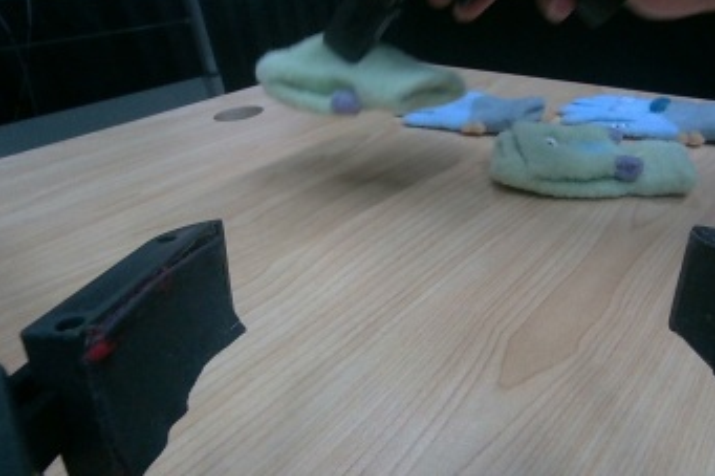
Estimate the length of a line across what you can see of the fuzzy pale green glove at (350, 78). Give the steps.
Actual span: about 11.9 cm
Edge pixels: (259, 63), (460, 96)
Span in pixels = sqrt((460 - 259)^2 + (96 - 63)^2) = 204 px
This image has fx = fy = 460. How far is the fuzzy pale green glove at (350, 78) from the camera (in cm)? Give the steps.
Depth = focal length * actual span / span in pixels = 460 * 11.9 / 204 = 26.8 cm
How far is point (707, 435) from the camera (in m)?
0.14
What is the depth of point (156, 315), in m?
0.07
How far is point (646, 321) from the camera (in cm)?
17.9
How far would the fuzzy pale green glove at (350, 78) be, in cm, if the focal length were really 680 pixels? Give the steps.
Depth = focal length * actual span / span in pixels = 680 * 11.9 / 204 = 39.7 cm
